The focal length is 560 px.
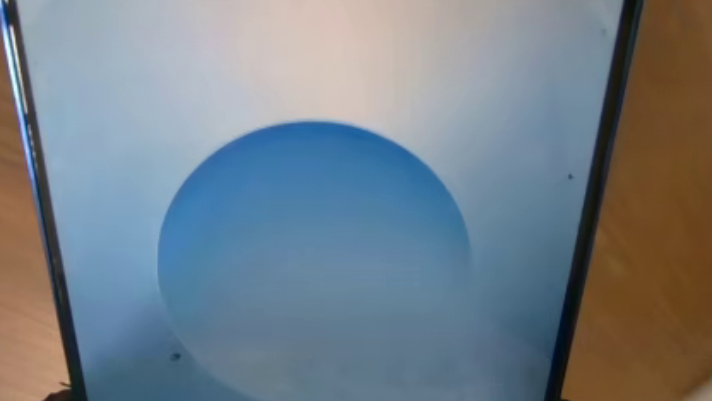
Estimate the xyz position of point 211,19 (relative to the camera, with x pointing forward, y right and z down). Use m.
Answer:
(0.066, -0.017, -0.021)

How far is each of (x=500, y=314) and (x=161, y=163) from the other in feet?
0.167

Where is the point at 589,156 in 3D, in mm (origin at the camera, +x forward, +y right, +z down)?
(73, 30, -6)

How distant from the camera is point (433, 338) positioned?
80mm

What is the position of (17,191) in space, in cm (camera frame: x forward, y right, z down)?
(22.7, -14.3, -0.4)

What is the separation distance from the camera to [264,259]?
7.5cm

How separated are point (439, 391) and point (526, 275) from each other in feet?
0.073

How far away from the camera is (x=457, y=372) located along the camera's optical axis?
0.271ft

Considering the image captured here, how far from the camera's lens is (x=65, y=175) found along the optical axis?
0.071 meters

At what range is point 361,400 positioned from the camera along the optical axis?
3.28 inches

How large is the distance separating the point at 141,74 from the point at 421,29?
0.112 ft

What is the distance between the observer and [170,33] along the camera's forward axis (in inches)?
2.60

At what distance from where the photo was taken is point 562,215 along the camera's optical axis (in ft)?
0.247

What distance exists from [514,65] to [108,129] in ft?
0.167

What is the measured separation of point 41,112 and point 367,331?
2.05 inches

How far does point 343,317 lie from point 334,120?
0.028m

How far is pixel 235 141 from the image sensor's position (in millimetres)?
70

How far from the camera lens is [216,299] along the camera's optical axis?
77 millimetres
